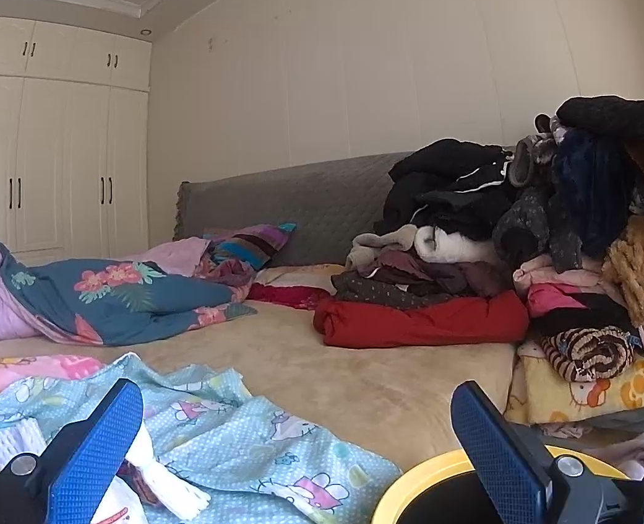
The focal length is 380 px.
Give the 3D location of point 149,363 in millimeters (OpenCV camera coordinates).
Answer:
(-388, 227, 773)

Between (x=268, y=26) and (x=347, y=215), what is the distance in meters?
1.51

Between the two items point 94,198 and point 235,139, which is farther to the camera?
point 94,198

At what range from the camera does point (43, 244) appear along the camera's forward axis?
7.521ft

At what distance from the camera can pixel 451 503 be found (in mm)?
314

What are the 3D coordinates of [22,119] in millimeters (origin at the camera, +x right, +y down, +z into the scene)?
(-2211, -1113, 2034)

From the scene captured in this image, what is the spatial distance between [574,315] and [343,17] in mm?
1952

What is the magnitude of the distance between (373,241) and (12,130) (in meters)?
2.73

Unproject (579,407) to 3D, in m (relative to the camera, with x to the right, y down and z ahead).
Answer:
(0.554, 0.299, 0.627)

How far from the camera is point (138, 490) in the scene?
0.998ft

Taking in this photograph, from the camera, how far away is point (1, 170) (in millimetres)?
1946

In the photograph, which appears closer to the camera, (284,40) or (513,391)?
(513,391)

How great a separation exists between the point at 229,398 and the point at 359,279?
1.667 ft

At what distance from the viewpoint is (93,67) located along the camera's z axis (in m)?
2.48

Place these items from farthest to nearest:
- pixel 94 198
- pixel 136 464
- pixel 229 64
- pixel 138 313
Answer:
pixel 94 198
pixel 229 64
pixel 138 313
pixel 136 464

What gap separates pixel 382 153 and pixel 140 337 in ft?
4.54

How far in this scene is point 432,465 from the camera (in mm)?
331

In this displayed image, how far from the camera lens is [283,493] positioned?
29.9cm

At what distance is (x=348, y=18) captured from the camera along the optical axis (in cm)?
183.9

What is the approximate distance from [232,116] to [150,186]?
1.13 metres

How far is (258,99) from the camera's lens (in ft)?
7.39

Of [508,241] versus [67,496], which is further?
[508,241]

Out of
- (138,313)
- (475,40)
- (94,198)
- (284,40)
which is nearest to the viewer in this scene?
(138,313)
